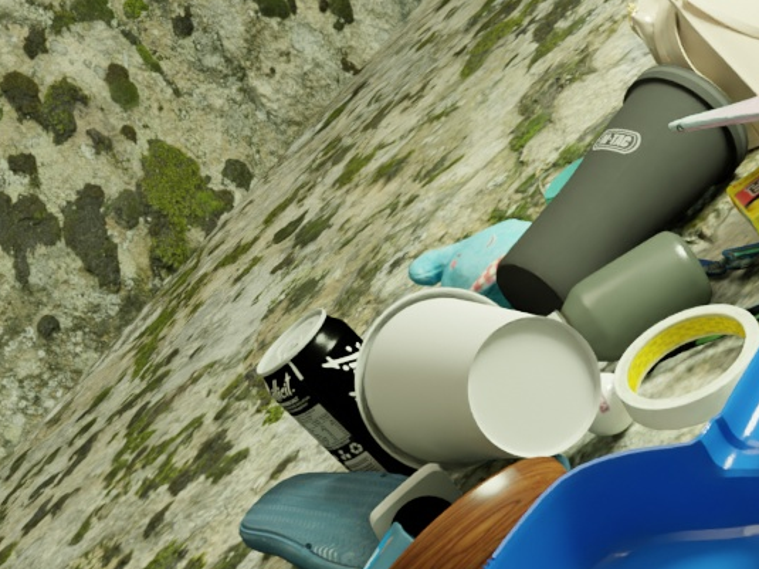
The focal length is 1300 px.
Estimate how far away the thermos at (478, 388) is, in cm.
84.8
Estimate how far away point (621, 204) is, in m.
0.93
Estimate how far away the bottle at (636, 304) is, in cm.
87.5
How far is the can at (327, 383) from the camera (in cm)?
100.6
